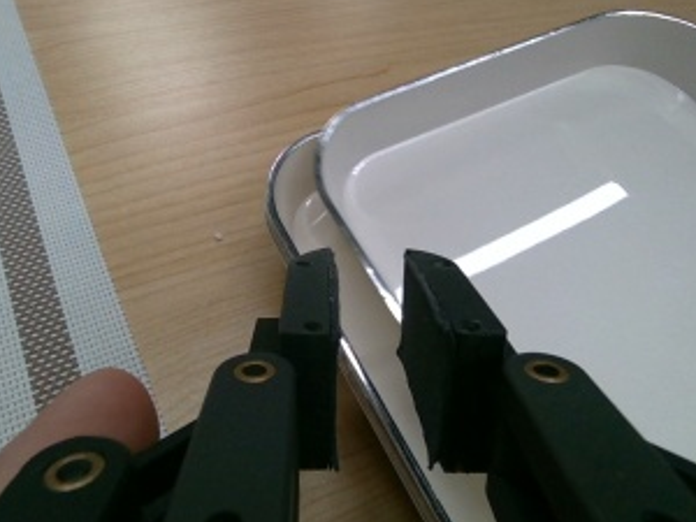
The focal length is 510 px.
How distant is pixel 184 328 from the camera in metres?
0.137

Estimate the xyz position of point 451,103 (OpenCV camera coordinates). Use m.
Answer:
(0.037, -0.057, 0.185)

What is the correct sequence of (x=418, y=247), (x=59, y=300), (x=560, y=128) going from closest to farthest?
(x=59, y=300) → (x=418, y=247) → (x=560, y=128)

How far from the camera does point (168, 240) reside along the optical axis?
15.4 centimetres

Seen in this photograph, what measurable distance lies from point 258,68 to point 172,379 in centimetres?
14.1

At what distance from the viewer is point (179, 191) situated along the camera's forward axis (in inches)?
6.52

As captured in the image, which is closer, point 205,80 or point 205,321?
point 205,321

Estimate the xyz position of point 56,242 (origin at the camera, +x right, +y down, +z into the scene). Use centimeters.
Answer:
(-8.7, -0.6, 14.5)

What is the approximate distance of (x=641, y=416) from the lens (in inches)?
5.18

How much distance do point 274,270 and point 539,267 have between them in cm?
8.3

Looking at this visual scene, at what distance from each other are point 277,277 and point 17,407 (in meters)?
0.075

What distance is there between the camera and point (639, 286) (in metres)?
0.159

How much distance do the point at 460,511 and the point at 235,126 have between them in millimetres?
149

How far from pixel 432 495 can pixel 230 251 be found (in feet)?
0.306

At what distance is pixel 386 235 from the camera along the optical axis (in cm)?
16.0

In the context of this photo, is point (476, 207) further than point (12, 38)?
No

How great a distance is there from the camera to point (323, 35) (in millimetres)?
237

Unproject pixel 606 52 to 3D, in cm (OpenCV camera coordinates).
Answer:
(9.8, -7.9, 19.5)

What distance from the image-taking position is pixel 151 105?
188 millimetres

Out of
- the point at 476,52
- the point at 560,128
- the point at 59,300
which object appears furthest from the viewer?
the point at 476,52

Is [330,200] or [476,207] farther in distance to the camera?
[476,207]

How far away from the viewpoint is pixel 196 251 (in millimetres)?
153

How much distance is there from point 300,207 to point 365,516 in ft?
0.286
